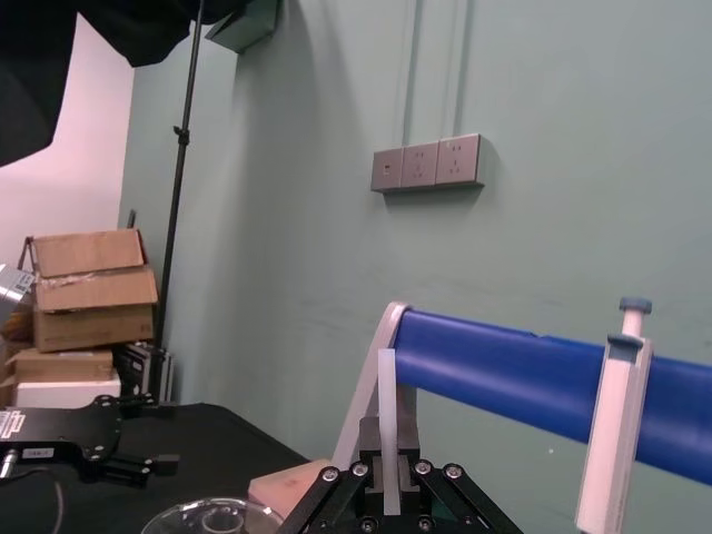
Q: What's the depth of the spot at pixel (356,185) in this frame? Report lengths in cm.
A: 105 centimeters
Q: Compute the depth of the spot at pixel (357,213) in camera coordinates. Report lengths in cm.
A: 104 centimeters
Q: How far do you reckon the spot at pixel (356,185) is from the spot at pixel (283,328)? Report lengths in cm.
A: 46 centimeters
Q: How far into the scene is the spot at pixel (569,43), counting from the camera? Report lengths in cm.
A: 71 centimeters
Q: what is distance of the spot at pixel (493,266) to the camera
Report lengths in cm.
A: 78 centimeters
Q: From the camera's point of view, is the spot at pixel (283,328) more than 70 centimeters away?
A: yes
